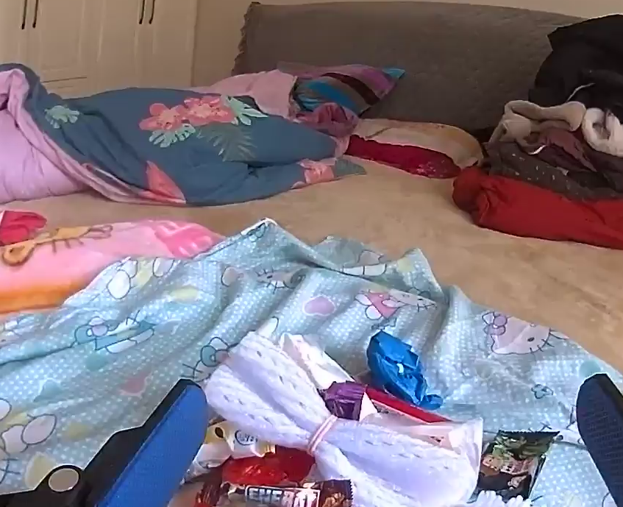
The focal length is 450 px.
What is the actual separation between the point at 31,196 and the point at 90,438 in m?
0.83

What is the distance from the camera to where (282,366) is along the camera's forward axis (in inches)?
9.75

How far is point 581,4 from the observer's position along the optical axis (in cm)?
130.0

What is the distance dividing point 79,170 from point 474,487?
37.73 inches

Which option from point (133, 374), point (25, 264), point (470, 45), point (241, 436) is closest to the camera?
point (241, 436)

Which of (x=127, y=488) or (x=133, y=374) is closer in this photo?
(x=127, y=488)

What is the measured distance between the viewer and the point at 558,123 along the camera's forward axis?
891 millimetres

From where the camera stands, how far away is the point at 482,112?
145.9cm

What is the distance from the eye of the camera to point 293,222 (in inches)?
32.52

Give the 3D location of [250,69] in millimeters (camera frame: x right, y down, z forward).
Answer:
(-333, -924, 2157)

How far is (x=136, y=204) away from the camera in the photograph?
2.867ft

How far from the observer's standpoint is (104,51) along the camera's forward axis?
238.0 centimetres

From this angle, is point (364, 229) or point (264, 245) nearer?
point (264, 245)

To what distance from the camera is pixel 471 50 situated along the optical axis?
1460mm

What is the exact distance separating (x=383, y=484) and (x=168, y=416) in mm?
172

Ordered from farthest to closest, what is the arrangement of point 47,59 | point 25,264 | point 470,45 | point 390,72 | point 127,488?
1. point 47,59
2. point 390,72
3. point 470,45
4. point 25,264
5. point 127,488

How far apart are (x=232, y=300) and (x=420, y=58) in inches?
57.65

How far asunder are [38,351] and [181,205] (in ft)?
1.78

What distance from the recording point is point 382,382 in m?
0.34

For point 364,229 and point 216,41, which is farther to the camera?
point 216,41

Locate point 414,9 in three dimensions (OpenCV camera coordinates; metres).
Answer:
(0.387, -1.004, 1.635)

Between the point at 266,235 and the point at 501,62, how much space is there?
124.5cm

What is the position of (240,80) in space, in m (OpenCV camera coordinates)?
(-0.261, -0.597, 1.492)
